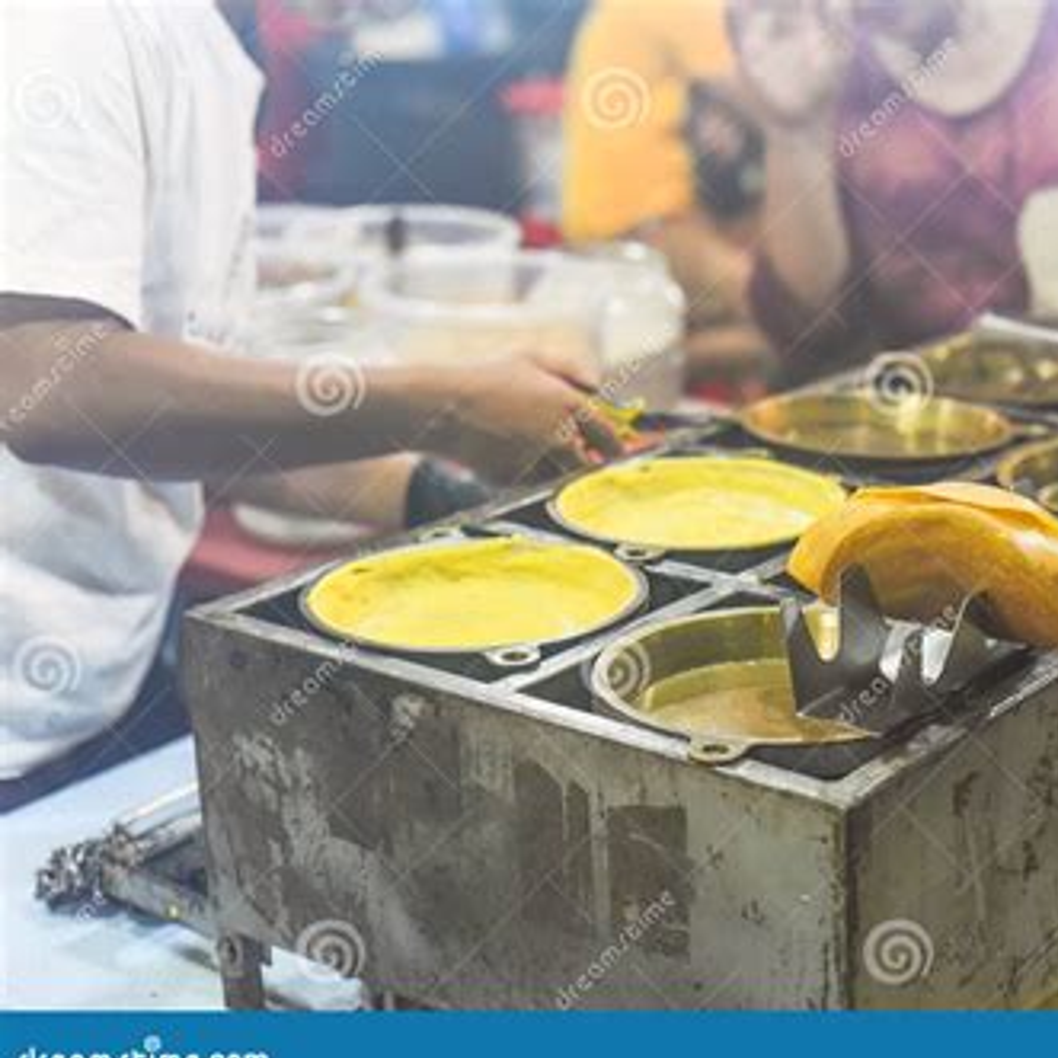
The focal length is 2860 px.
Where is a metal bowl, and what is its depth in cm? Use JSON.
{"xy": [468, 592], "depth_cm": 167.5}
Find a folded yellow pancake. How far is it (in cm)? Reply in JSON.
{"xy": [973, 560], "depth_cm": 147.2}
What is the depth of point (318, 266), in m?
2.554
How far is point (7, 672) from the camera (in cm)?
193.0
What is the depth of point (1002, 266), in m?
2.771
